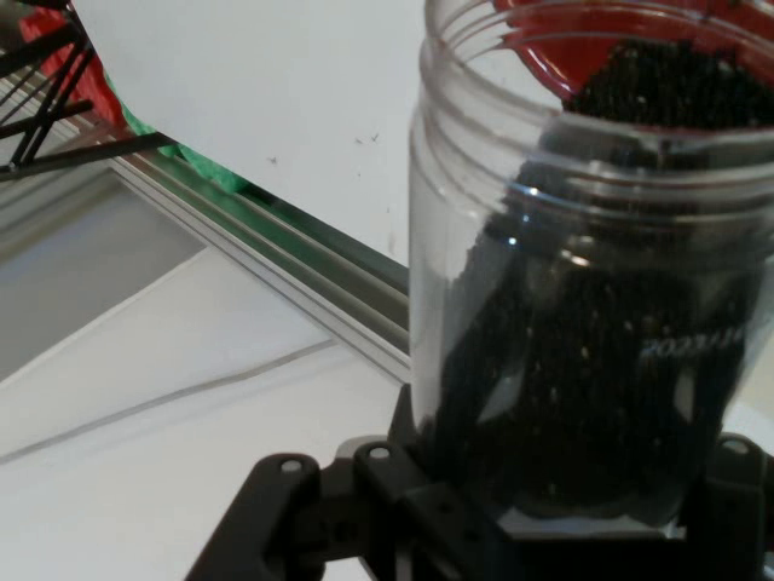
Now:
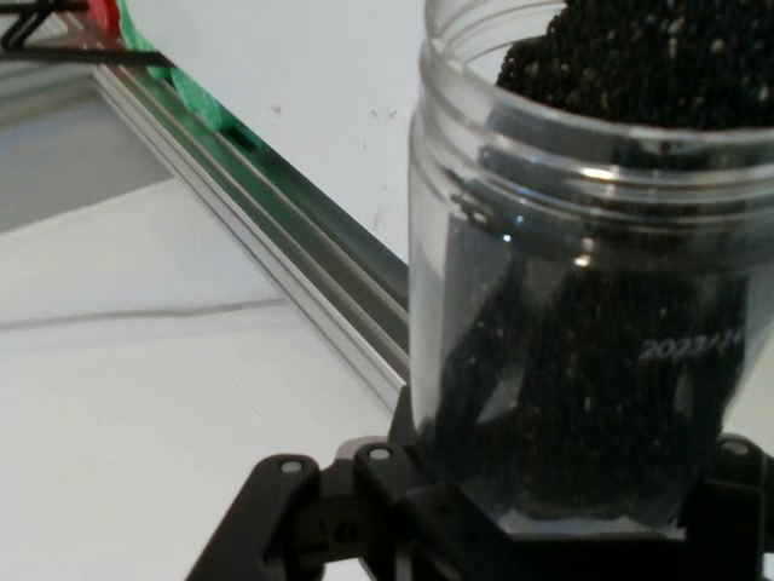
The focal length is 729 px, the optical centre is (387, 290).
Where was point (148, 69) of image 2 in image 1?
[158, 149]
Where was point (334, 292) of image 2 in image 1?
[376, 322]
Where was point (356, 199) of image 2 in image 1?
[367, 228]
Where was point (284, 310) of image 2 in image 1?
[335, 350]
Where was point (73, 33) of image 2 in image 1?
[85, 133]
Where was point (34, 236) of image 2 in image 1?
[89, 334]
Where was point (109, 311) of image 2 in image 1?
[171, 390]
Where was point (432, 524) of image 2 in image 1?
on the gripper
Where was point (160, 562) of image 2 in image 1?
out of view
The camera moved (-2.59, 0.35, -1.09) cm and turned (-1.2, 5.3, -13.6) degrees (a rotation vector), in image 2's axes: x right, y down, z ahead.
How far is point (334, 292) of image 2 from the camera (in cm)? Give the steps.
In image 1: (376, 322)
Lens distortion: small
Corrected for the turn = (376, 322) rotated by (1.2, -5.3, 13.6) degrees = (303, 295)
Disparity in x = 303 - 334 = -31 px
Pixels from centre = 303 - 387 = -84 px
Depth = (focal length · move right - pixels from centre · move ahead) / disparity = (729 · (-2.59) - (-84) · (-1.09)) / (-31) = (-1888.11 - 91.56) / (-31) = -1979.67 / (-31) = 63.9 cm
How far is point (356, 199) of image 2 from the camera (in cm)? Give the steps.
In image 1: (367, 228)
Lens distortion: small
Corrected for the turn = (367, 228) rotated by (1.2, -5.3, 13.6) degrees = (317, 201)
Disparity in x = 317 - 356 = -39 px
Pixels from centre = 317 - 387 = -70 px
Depth = (focal length · move right - pixels from centre · move ahead) / disparity = (729 · (-2.59) - (-70) · (-1.09)) / (-39) = (-1888.11 - 76.3) / (-39) = -1964.41 / (-39) = 50.4 cm
